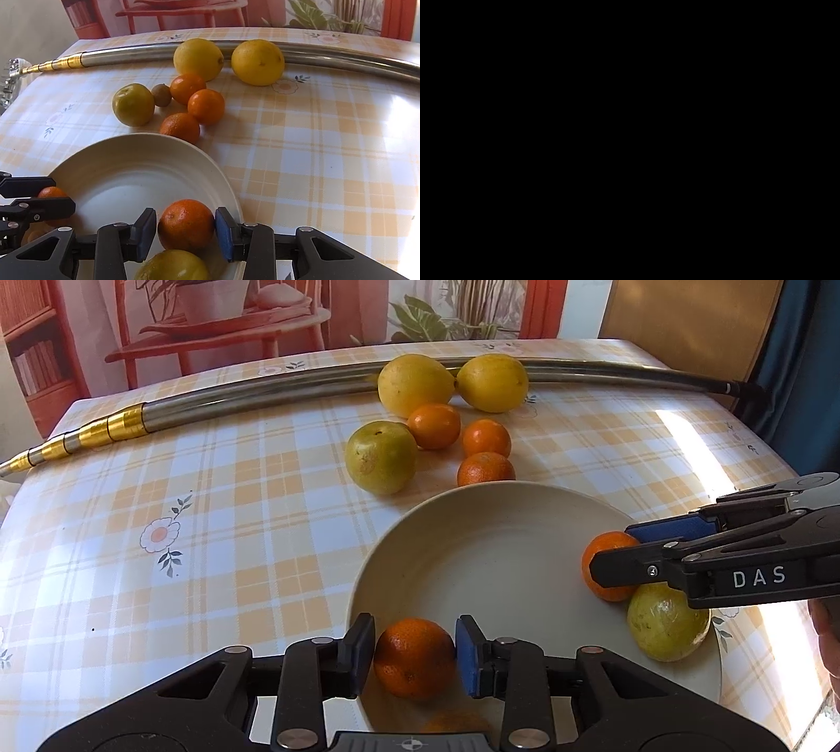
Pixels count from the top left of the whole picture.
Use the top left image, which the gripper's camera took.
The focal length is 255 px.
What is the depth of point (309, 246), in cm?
7.4
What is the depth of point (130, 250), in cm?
9.0
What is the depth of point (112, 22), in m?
0.831
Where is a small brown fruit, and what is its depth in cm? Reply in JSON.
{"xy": [161, 95], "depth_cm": 27.8}
